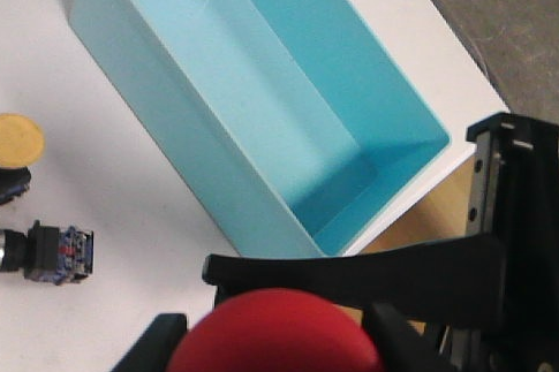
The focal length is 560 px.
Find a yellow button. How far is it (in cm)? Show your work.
Location: (12, 141)
Endpoints: (11, 114), (11, 168)
Size in pixels = 168 − 114 = 54 px
Actual size ≈ 3.6 cm
Distance = focal length × actual size ÷ size in pixels = 560 × 3.6 ÷ 54 = 37.3 cm
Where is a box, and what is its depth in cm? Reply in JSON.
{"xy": [221, 29], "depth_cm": 59.8}
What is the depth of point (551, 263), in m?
0.157
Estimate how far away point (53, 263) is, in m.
0.392
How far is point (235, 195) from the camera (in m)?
0.468
